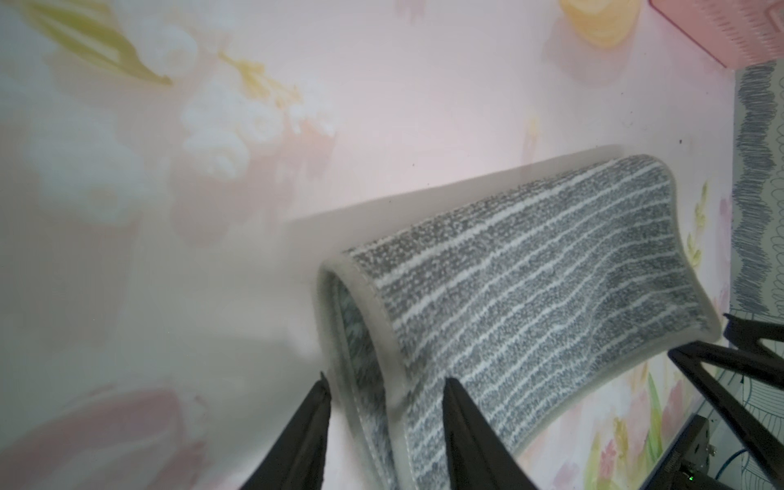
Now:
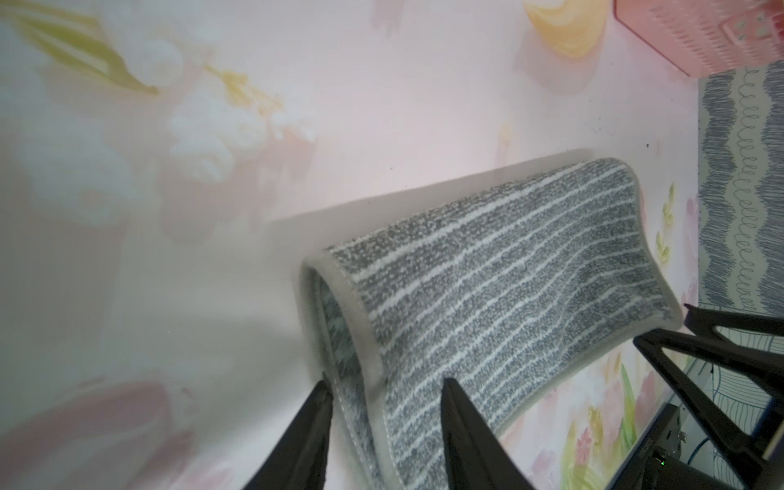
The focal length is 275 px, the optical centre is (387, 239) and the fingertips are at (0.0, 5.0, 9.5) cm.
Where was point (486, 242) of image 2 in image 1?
[515, 245]
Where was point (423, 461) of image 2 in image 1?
[444, 475]
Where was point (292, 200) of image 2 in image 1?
[309, 199]
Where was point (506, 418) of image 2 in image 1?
[530, 431]
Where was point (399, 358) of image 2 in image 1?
[423, 369]
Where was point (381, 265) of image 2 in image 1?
[405, 270]
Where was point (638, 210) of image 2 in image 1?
[674, 211]
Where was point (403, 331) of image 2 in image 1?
[427, 341]
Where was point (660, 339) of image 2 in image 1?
[699, 353]
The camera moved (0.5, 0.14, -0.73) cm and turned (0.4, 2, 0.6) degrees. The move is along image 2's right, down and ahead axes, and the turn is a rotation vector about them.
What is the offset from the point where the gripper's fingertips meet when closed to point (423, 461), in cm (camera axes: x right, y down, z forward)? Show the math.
In image 1: (444, 475)
Lens distortion: small
Corrected for the turn = (444, 475) rotated by (-0.4, -2, -0.6) degrees = (437, 476)
Shift in y = 476 - 461 = 15 px
Pixels from centre = 476 - 239 = 237 px
Depth = (focal length × move down - pixels from centre × move ahead) / shift = (275 × 0.14 - 237 × (-0.73)) / 15 = (38.5 - (-173.01)) / 15 = 211.51 / 15 = 14.1 cm
Right of the camera ≈ 1.8 cm
Down from the camera ≈ 10.7 cm
From the fingertips = (right, down, depth) - fingertips = (1.8, 10.7, 14.1) - (0.0, 5.0, 9.5) = (1.8, 5.7, 4.6) cm
Would the fingertips close on that exact spot? no
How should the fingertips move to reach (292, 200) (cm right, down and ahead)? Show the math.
In image 1: (309, 199)
Lens distortion: small
Corrected for the turn = (309, 199) rotated by (-0.4, -2, -0.6) degrees = (298, 201)
Shift in x = 298 - 292 = 6 px, too small to triangulate
Depth ≈ 10.8 cm
Right of the camera = (x - centre x) × depth / focal length = (292 - 387) × 10.8 / 275 = -3.7 cm
Down from the camera = (y - centre y) × depth / focal length = (200 - 239) × 10.8 / 275 = -1.5 cm
From the fingertips = (right, down, depth) - fingertips = (-3.7, -1.5, 10.8) - (0.0, 5.0, 9.5) = (-3.7, -6.5, 1.3) cm
Would the fingertips close on that exact spot? no
